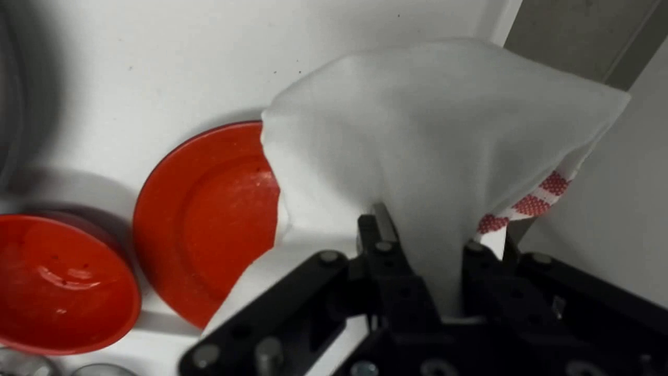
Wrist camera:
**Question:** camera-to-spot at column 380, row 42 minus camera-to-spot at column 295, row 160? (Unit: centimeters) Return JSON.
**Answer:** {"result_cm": 15.2}

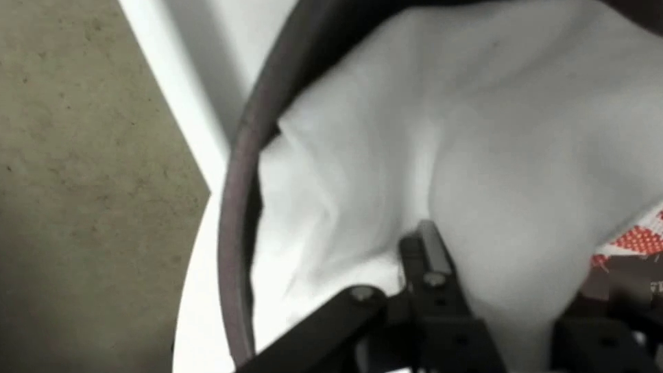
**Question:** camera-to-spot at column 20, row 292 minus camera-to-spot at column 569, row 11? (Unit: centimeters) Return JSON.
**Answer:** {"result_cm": 108.0}

